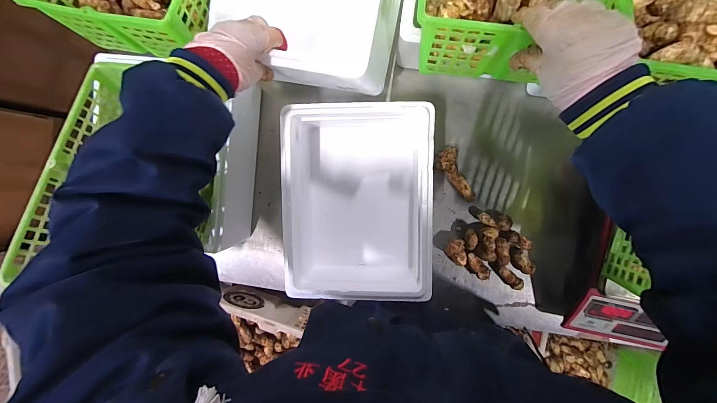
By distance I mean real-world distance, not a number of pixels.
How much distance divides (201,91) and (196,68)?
30 millimetres

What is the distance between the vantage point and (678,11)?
37.6 centimetres

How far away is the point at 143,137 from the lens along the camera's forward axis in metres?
0.26

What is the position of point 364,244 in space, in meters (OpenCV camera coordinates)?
(0.010, 0.081, 0.578)

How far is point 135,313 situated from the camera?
22.8 cm

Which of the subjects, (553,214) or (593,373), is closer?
(553,214)

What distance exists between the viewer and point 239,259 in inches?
24.46

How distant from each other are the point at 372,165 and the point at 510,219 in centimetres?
26.3

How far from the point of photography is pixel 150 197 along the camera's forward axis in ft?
0.91

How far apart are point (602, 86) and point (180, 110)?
385 millimetres

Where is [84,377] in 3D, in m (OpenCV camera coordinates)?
(-0.164, 0.105, 0.185)

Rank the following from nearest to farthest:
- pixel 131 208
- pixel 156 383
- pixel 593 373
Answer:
1. pixel 156 383
2. pixel 131 208
3. pixel 593 373

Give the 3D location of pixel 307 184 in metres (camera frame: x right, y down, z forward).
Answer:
(-0.093, -0.031, 0.562)

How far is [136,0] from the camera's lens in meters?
0.42

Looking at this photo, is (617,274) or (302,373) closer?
(302,373)

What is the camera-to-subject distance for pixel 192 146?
0.30 m

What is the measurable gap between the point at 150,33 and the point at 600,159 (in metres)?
0.53

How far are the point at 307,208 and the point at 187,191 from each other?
0.28m

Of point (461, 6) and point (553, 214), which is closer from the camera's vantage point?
point (461, 6)

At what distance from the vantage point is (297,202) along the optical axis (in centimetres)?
49.4

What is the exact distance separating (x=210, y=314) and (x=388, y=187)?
0.38 meters

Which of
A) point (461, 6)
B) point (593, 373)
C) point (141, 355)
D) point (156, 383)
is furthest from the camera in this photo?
point (593, 373)

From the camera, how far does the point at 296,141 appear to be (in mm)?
490
